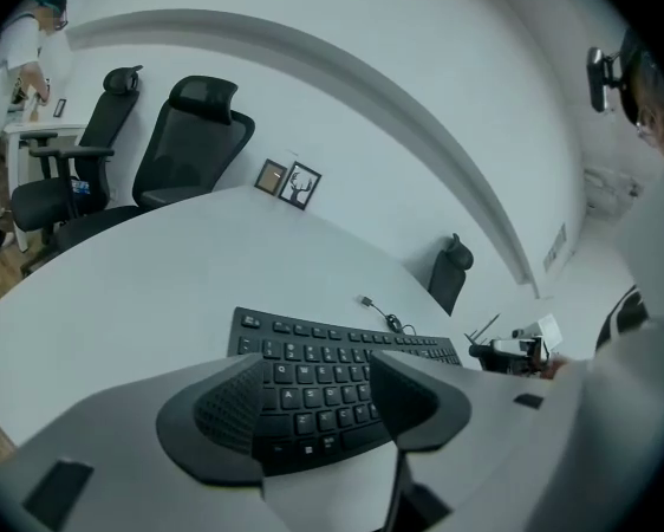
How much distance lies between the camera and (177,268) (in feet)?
0.55

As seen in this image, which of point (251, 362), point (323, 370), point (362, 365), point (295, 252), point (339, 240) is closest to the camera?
point (251, 362)

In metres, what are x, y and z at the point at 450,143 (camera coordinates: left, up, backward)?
(-0.611, 0.625, -0.724)

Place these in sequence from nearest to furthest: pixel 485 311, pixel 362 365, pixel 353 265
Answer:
pixel 362 365 < pixel 353 265 < pixel 485 311

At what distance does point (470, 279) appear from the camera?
1.29m

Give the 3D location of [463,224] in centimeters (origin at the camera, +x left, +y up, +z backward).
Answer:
(-88.9, 28.7, -104.9)

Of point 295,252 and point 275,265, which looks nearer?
point 275,265

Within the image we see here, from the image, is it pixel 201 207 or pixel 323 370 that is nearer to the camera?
pixel 323 370

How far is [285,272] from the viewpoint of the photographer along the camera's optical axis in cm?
29.6

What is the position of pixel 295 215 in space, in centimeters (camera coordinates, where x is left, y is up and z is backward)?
(14.3, 20.3, -69.4)

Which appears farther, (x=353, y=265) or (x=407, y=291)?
(x=407, y=291)

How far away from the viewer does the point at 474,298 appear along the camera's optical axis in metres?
1.41

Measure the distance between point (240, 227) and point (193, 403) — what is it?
1.221ft

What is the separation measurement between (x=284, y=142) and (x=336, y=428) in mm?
969

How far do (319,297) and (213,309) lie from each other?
165 millimetres

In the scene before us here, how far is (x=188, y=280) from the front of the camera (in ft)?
0.54

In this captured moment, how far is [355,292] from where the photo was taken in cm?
37.4

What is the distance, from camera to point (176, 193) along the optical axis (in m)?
0.33

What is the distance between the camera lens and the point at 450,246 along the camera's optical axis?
40.55 inches

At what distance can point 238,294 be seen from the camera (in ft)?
0.64

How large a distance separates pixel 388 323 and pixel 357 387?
0.20 meters

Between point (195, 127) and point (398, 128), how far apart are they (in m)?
0.93

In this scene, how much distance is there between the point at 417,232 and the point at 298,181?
74.8cm
